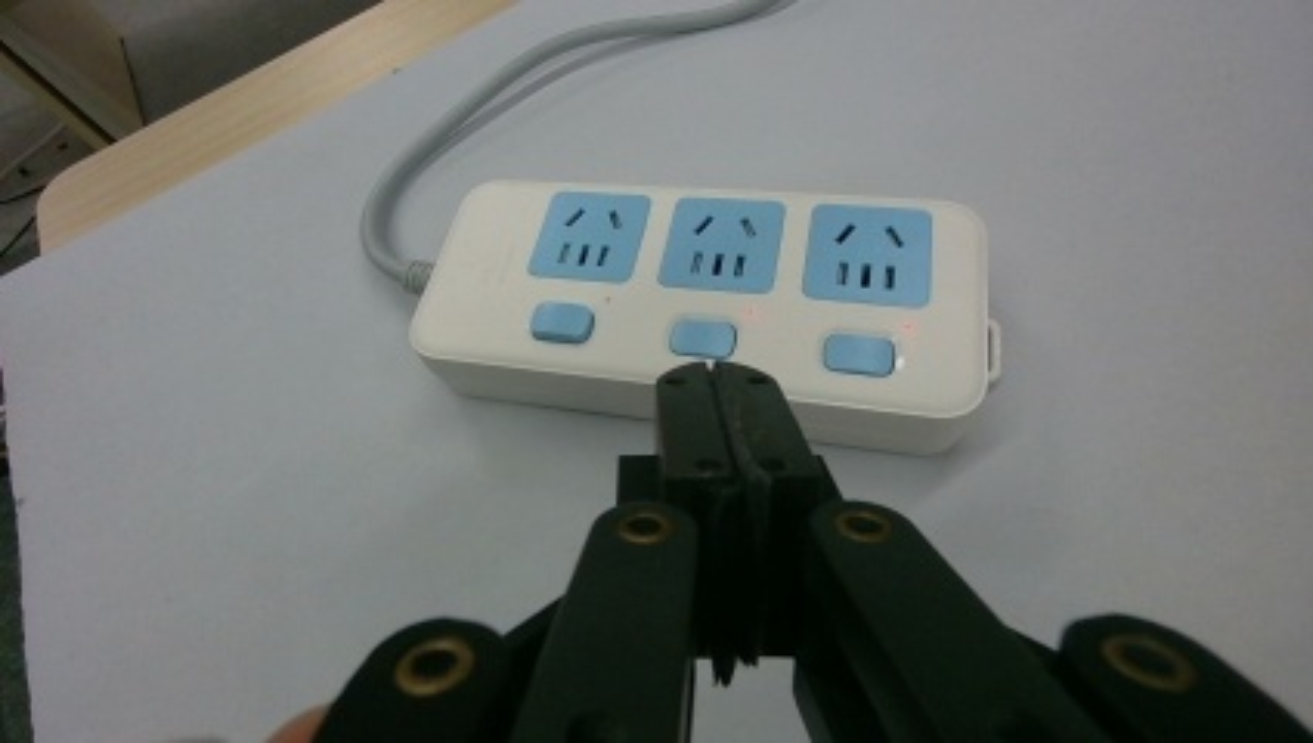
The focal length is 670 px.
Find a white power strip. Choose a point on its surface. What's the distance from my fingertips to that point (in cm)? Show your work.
Where the fingertips would meet: pixel (713, 416), depth ≈ 11.4 cm
White power strip: pixel (605, 286), depth ≈ 20.2 cm
Ahead = object depth - fingertip depth = 20.2 - 11.4 = 8.8 cm
Right of the fingertips ≈ -2.5 cm
Down from the fingertips ≈ -3.3 cm
Total distance = √(ahead² + right² + down²) = √(8.8² + (-2.5)² + (-3.3)²) = 9.7 cm
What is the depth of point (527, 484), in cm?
21.0
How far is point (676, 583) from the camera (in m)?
0.064
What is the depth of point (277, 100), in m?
0.366
